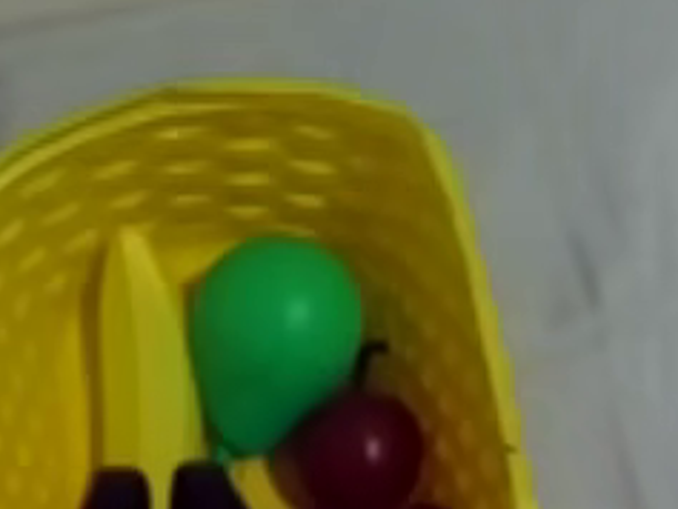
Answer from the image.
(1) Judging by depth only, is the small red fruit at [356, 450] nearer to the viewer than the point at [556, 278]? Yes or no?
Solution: Yes
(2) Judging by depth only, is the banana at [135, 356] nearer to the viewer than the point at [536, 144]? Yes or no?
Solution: Yes
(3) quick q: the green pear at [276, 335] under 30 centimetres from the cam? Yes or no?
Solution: No
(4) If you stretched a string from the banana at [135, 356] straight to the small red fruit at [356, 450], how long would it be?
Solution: 9.4 centimetres
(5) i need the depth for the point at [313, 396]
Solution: 42.6 centimetres
